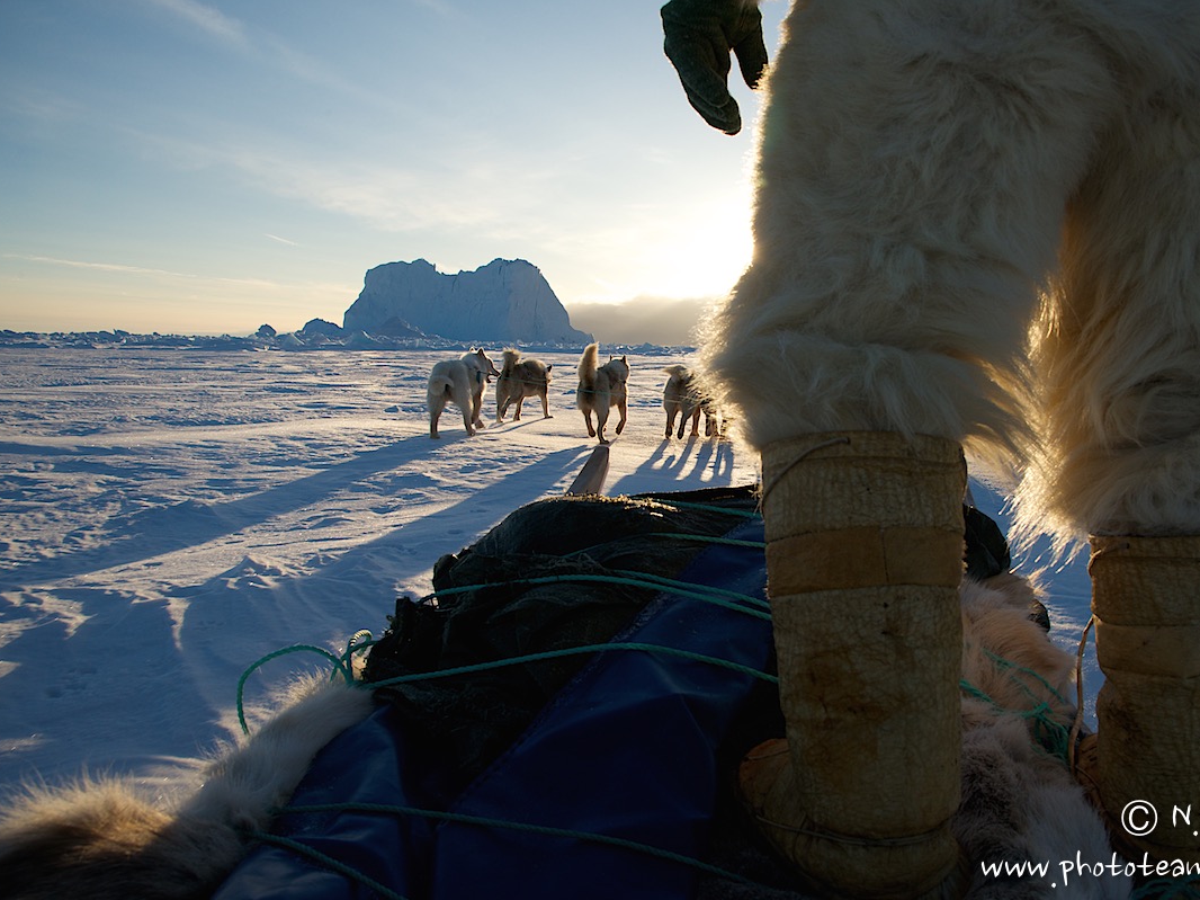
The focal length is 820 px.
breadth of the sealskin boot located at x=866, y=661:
130 mm
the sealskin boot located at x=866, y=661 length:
340 mm
